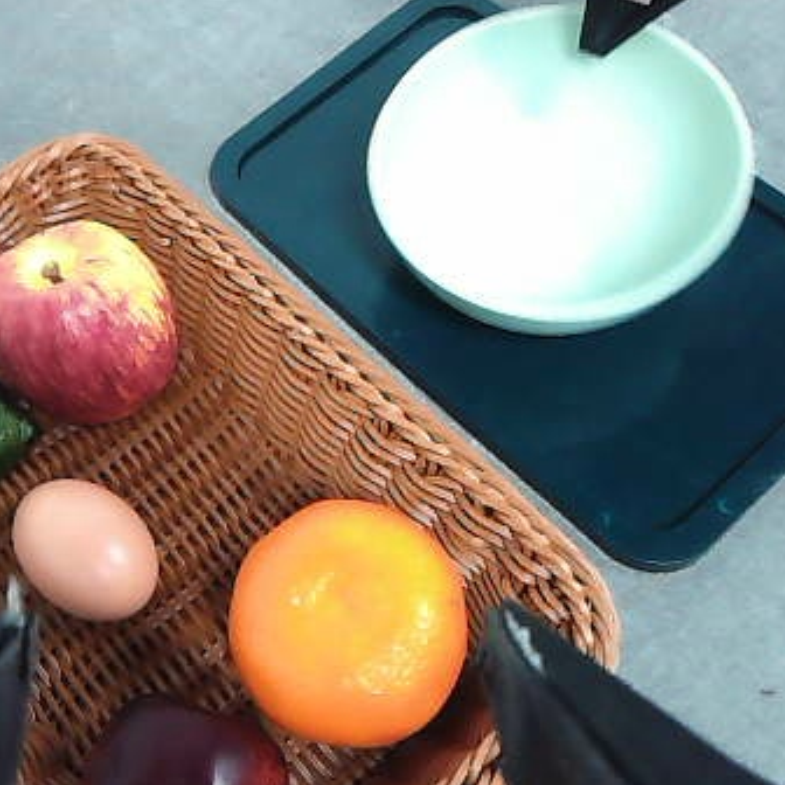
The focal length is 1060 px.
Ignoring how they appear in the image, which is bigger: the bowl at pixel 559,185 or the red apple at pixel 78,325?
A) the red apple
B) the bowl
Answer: B) the bowl
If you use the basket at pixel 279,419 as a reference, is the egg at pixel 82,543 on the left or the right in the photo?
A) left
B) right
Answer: A) left
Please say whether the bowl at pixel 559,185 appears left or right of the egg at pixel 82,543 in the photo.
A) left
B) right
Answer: B) right
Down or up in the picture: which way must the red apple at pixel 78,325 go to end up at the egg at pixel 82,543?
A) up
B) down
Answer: B) down
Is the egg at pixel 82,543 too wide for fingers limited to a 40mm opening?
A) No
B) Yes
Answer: B) Yes
